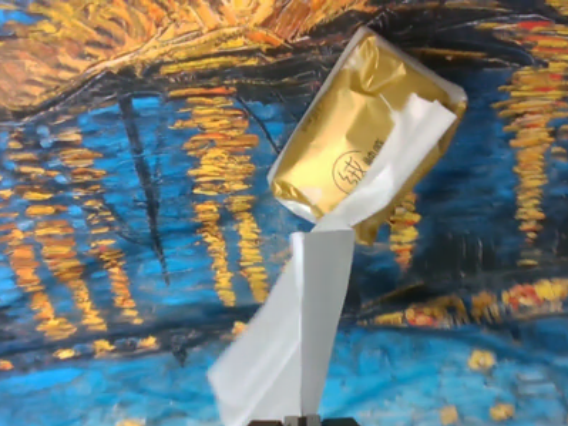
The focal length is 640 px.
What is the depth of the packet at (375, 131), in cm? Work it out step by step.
Actual span ~ 12.8 cm
Edges: (319, 219), (419, 62)
Span in the image = sqrt((419 - 319)**2 + (219 - 62)**2) = 186 px
Depth = focal length * actual span / span in the image = 640 * 12.8 / 186 = 44.0 cm
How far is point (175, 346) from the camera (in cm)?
58.2
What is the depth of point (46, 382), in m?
0.587
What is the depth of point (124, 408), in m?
0.610
